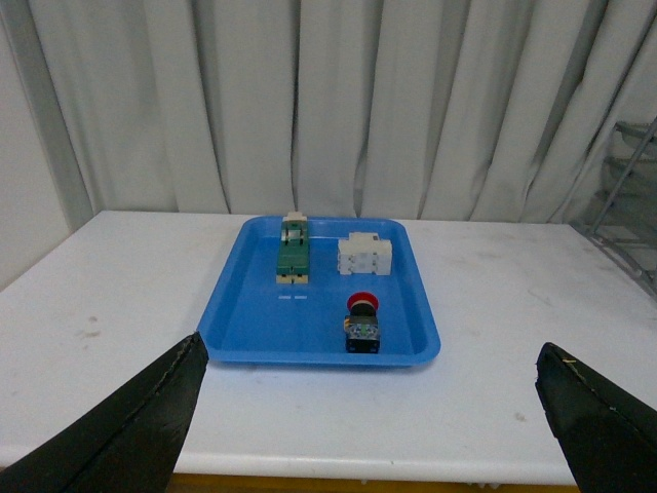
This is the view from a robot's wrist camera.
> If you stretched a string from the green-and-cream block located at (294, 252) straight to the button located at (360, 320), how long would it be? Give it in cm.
It comes to 17.2 cm.
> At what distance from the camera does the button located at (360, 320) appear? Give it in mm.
Maybe 455 mm.
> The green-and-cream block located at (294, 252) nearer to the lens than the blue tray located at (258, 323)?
No
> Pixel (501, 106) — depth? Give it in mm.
Depth: 648 mm.
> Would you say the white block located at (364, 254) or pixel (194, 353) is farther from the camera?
The white block located at (364, 254) is deeper.
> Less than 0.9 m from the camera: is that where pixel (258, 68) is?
Yes
